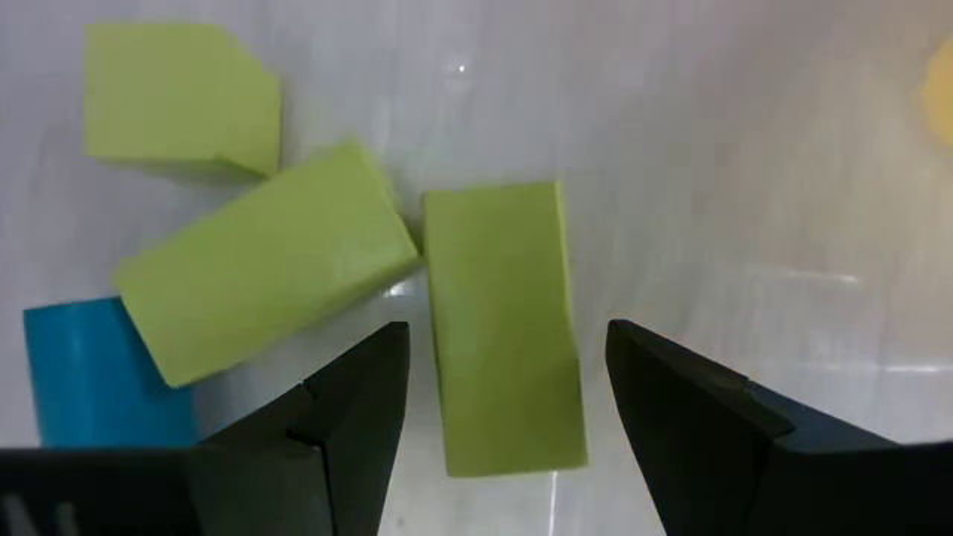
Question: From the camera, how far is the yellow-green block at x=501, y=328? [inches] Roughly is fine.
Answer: Approximately 4 in.

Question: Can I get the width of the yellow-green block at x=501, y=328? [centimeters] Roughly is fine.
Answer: Approximately 3 cm.

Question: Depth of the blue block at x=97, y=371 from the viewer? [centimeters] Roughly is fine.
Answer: Approximately 11 cm.

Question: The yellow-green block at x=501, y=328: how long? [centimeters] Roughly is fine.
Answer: Approximately 6 cm.

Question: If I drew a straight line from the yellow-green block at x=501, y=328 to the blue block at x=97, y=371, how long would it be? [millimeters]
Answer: Approximately 89 mm.

